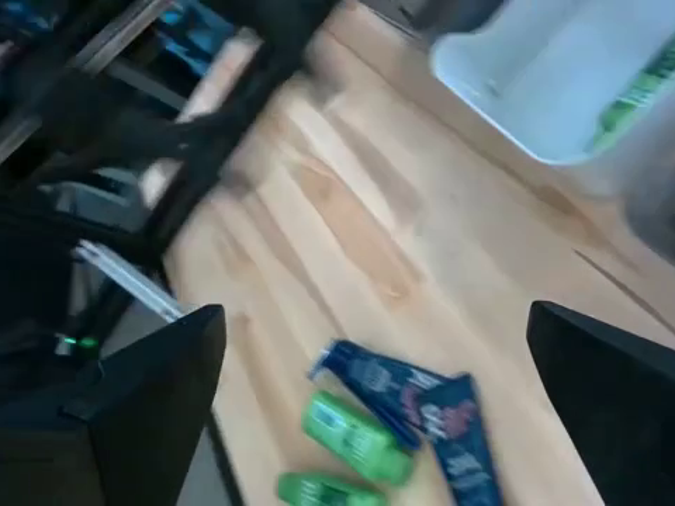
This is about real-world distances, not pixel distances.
From the spot at pixel (x=339, y=284) to the spot at pixel (x=301, y=360) it is 7.9 centimetres.
Between the spot at pixel (x=400, y=443) and the spot at pixel (x=518, y=416), the distance is 8.7 centimetres.
Out of the spot at pixel (x=518, y=416) and the spot at pixel (x=301, y=360), closest to the camera is the spot at pixel (x=518, y=416).
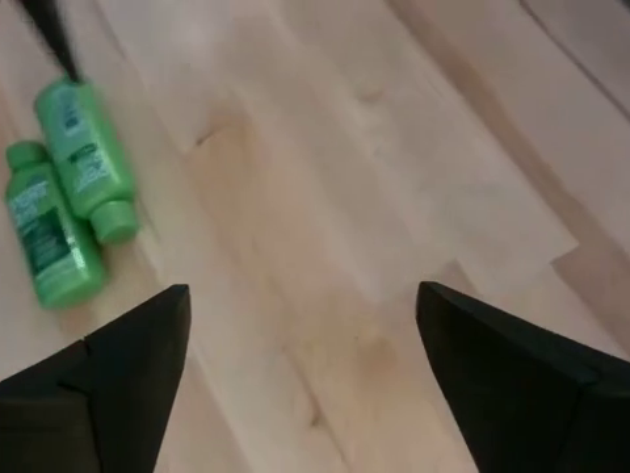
From the spot at pixel (x=393, y=200) to the spot at pixel (x=423, y=312) it is 10.4 centimetres.
Between the spot at pixel (x=583, y=170) and the spot at pixel (x=361, y=216), the distance is 9.3 centimetres.
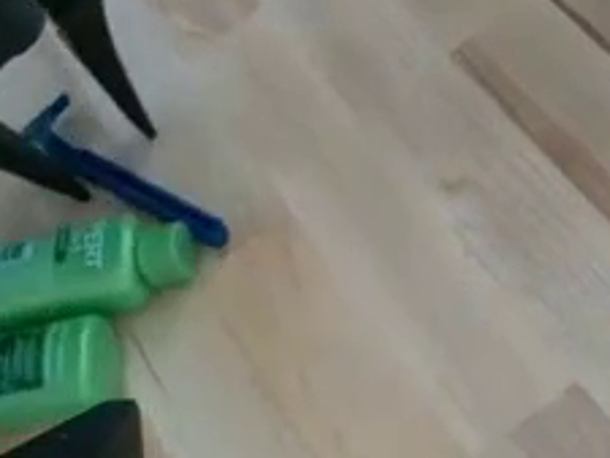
From the spot at pixel (x=413, y=307) to the spot at pixel (x=524, y=258) it is 4.3 centimetres.
Between the spot at pixel (x=101, y=261) and the spot at pixel (x=356, y=172), the distance is 10.2 centimetres.
